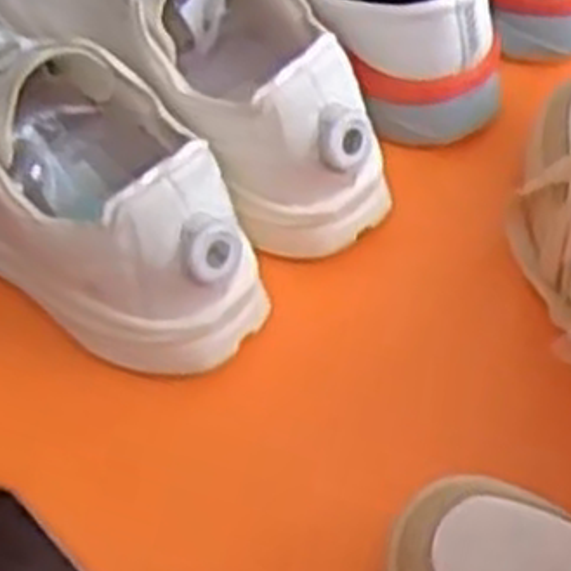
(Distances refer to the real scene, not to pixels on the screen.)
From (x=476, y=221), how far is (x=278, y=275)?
109 mm

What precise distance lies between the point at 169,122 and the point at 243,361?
0.397 ft

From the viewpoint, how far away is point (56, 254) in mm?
595

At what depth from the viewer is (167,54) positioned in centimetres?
62.1

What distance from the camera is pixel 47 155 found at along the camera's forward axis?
0.635 meters

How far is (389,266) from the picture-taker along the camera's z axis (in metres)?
0.652

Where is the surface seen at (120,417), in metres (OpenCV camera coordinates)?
(-0.077, 0.063, 0.611)

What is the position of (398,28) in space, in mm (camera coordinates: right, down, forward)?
(57, -129, 647)

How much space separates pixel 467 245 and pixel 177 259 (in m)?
0.173

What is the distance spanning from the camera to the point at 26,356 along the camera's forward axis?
632 mm

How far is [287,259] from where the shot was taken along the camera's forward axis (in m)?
0.657

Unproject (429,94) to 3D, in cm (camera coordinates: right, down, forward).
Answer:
(7.4, -9.8, 65.9)

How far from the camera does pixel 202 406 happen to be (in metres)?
0.618

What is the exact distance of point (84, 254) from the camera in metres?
0.582

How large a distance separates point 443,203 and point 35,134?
0.685 ft

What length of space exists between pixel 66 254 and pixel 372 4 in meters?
0.198

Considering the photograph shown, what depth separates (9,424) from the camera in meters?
0.607
